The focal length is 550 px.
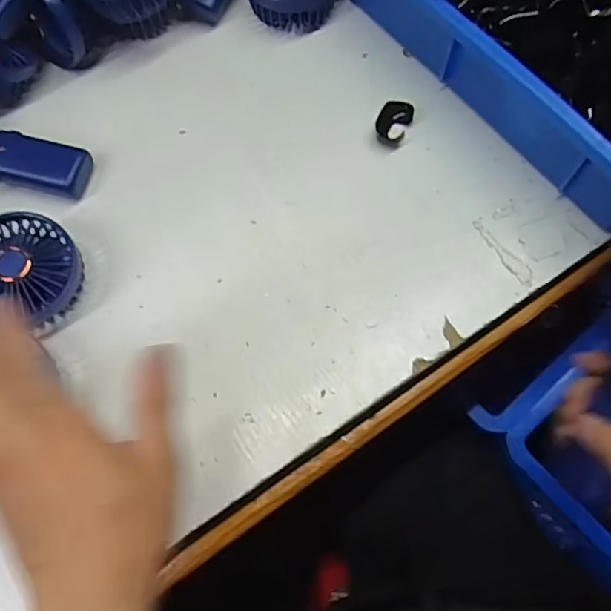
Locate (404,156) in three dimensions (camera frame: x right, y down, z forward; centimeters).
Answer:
(8.9, -13.4, 49.1)

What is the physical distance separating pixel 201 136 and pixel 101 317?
0.19 meters

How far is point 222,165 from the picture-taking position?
0.49 metres

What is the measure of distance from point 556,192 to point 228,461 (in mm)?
353

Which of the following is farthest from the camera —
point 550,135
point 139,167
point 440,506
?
point 440,506

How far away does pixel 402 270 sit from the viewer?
1.480ft

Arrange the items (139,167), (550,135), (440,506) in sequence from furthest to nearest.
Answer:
(440,506) → (139,167) → (550,135)

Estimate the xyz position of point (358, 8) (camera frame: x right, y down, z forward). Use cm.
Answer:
(5.3, -30.0, 55.1)

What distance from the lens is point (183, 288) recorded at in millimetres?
447

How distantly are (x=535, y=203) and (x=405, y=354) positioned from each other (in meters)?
0.18

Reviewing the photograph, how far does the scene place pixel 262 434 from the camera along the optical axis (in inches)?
15.91

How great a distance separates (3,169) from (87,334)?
16.4 centimetres

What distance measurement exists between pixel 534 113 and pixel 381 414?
269mm

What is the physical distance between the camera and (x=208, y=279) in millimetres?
450

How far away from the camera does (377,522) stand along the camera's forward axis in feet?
1.83

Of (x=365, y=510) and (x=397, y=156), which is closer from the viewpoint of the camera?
(x=397, y=156)

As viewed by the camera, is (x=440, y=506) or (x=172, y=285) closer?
(x=172, y=285)

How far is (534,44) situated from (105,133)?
15.53 inches

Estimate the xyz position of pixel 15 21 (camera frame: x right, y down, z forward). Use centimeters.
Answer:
(-24.9, -24.4, 46.8)

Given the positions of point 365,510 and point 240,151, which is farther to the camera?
point 365,510

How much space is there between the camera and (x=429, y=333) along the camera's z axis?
16.99 inches

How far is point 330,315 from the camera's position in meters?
0.43

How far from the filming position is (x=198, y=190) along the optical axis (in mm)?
483
